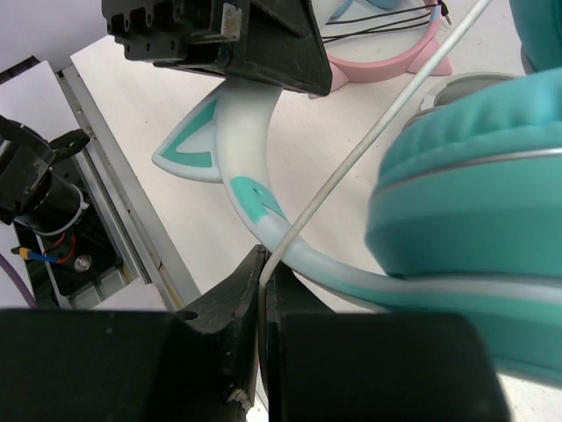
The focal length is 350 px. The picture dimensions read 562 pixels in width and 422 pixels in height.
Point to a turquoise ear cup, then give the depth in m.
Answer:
[474, 221], 0.063 m

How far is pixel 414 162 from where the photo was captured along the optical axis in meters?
0.075

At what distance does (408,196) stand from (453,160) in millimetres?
12

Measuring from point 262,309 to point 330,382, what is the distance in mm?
56

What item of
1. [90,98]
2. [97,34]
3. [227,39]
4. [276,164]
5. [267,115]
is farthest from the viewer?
[97,34]

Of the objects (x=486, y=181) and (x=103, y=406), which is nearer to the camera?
(x=103, y=406)

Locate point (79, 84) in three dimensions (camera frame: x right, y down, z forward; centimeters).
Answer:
(-31.1, -20.2, 52.4)

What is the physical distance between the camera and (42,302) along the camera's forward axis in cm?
36.2

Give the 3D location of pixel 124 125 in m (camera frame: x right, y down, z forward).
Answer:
(-0.210, -0.121, 0.457)

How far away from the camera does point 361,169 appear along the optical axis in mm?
375

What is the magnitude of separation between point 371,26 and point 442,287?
484 mm

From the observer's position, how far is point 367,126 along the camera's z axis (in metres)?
0.397

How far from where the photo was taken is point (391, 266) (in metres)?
0.085

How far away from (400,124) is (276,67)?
11.16 inches

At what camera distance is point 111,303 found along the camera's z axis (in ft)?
1.155

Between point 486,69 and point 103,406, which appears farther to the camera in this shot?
point 486,69

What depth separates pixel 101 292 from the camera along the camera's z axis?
363mm

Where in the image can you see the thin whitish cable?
(359, 149)

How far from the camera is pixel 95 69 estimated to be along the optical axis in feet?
1.690
